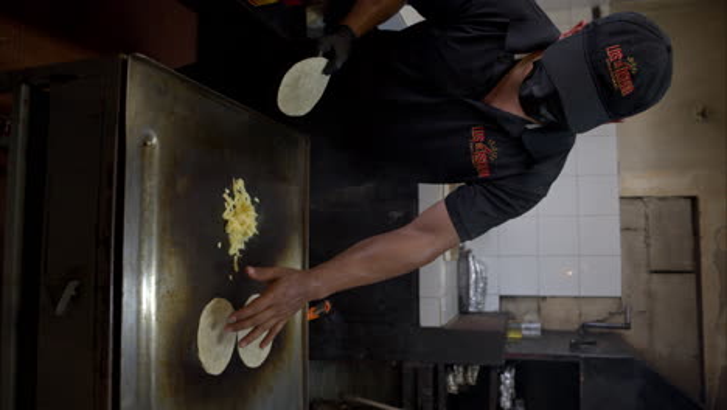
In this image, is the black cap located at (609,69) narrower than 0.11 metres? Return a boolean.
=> false
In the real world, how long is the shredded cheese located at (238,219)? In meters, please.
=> 0.18
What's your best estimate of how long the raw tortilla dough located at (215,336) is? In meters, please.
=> 0.14
